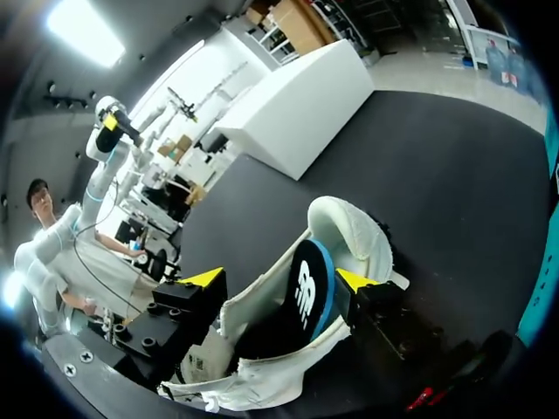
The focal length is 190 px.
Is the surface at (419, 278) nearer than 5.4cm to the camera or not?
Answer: No.
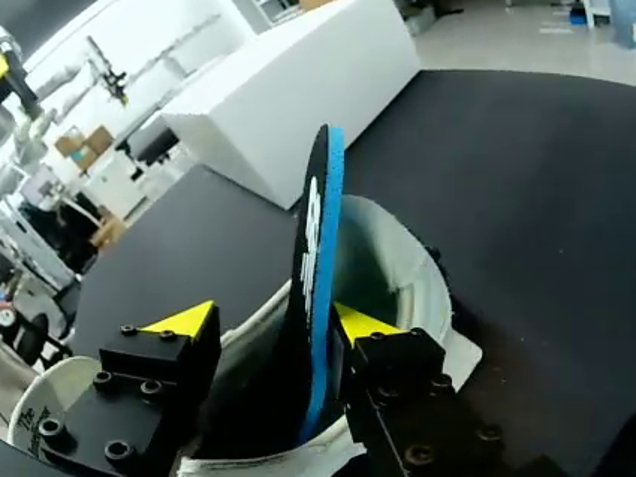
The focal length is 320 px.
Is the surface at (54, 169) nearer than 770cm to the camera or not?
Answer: Yes.
